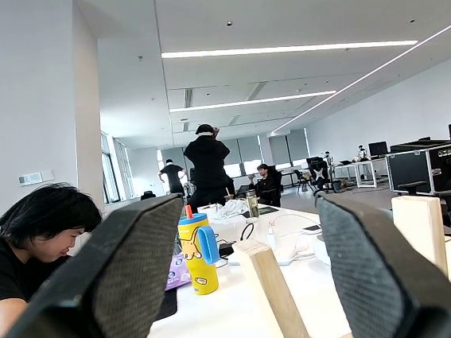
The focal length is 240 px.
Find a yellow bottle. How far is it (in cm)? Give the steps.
Position in the image: (197, 237)
Opposite edges: (192, 218), (211, 292)
Apparent span = sqrt((211 - 192)^2 + (292 - 218)^2) = 76 px
Physical span ≈ 20.4 cm
Depth = focal length * physical span / apparent span = 240 * 20.4 / 76 = 64.4 cm
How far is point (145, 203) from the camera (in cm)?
7.6
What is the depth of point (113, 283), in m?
0.057
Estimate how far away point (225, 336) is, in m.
0.449
